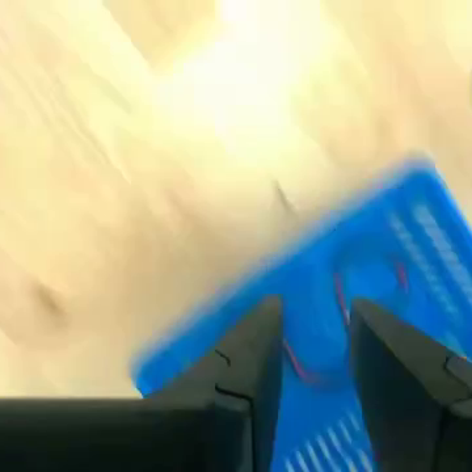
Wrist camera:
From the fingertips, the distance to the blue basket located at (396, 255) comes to 14.1cm.
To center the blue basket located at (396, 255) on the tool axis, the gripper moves 5.4cm to the right and 3.7cm down.
